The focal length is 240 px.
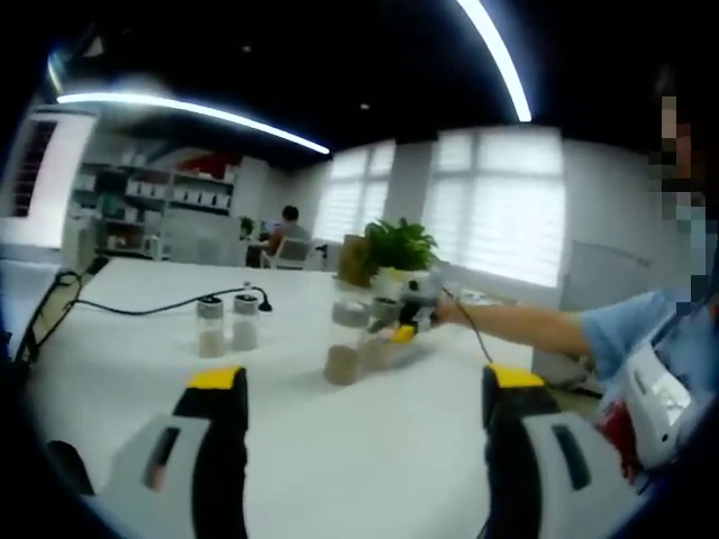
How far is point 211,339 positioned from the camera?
292 mm

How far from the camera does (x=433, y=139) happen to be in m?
2.767

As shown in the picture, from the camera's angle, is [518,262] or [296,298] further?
[518,262]

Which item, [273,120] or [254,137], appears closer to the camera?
[273,120]

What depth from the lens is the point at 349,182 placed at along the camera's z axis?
3.916 meters

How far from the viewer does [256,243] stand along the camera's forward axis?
2977 mm

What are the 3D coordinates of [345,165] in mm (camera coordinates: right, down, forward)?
(-374, -1856, 4043)

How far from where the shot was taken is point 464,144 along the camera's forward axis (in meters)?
2.479

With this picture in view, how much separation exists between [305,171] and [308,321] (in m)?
5.227

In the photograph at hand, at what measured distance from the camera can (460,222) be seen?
253.6 centimetres

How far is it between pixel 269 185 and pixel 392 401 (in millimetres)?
5653

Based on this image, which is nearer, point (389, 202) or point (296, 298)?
point (296, 298)

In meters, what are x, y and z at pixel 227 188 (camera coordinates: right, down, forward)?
(-3.017, -1.704, 4.272)

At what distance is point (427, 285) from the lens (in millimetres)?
467

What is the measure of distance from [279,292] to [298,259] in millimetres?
2091

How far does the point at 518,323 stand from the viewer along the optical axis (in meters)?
0.386

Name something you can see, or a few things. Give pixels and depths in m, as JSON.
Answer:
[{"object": "seasoning bottle", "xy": [346, 344], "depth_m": 0.317}, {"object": "white tabletop", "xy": [360, 449], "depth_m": 0.196}, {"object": "green potted plant", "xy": [396, 249], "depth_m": 1.054}]

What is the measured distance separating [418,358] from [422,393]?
0.134m
